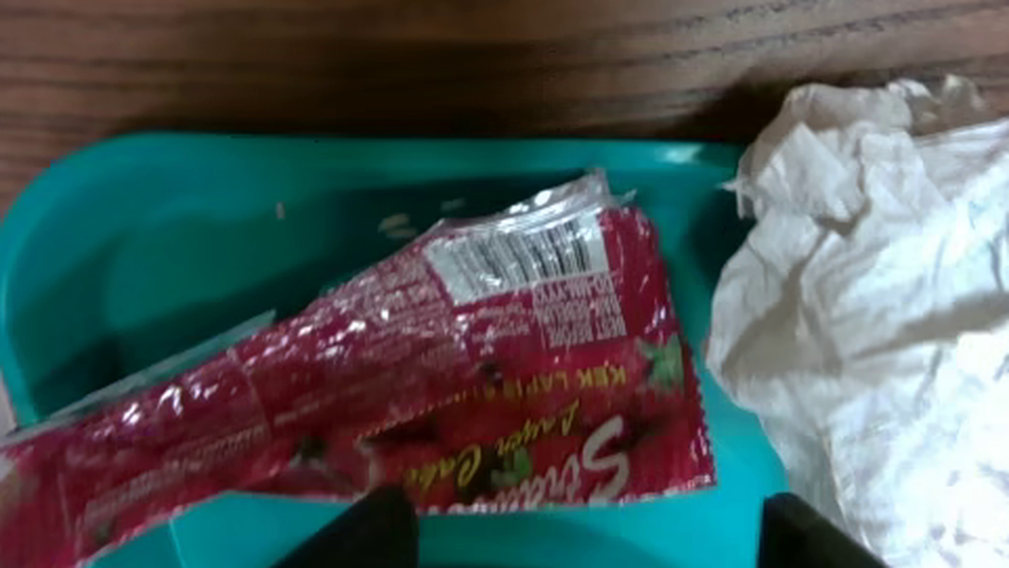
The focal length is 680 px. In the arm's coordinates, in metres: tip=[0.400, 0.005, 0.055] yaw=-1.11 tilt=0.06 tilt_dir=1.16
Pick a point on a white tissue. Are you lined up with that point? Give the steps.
White tissue: at (915, 296)
Going straight down, the gripper lands at: (596, 361)
Error right in the image: about 0.048 m
Error up in the image: about 0.027 m
Image right, in the arm's axes = (cos(yaw), sin(yaw)) = (cos(-1.11), sin(-1.11)) = (0.445, -0.896)
Image up, in the arm's axes = (-sin(yaw), cos(yaw)) = (0.896, 0.445)
Move = error right * image right + error up * image up = 0.048 * (0.445, -0.896) + 0.027 * (0.896, 0.445) = (0.046, -0.031) m
New position = tip + move = (0.400, 0.005) + (0.046, -0.031) = (0.446, -0.026) m
Length of the move = sqrt(0.046^2 + (-0.031)^2) = 0.055 m
Lined up (within 0.02 m)? 0.055 >= 0.02, so no
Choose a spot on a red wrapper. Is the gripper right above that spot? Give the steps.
Red wrapper: at (477, 380)
Going straight down, the gripper lands at: (596, 361)
Error right in the image: about -0.024 m
Error up in the image: about -0.005 m
Image right, in the arm's axes = (cos(yaw), sin(yaw)) = (cos(-1.11), sin(-1.11)) = (0.445, -0.896)
Image up, in the arm's axes = (-sin(yaw), cos(yaw)) = (0.896, 0.445)
Move = error right * image right + error up * image up = -0.024 * (0.445, -0.896) + (-0.005) * (0.896, 0.445) = (-0.015, 0.019) m
New position = tip + move = (0.400, 0.005) + (-0.015, 0.019) = (0.385, 0.024) m
Length of the move = sqrt((-0.015)^2 + 0.019^2) = 0.024 m
Lined up (within 0.02 m)? 0.024 >= 0.02, so no
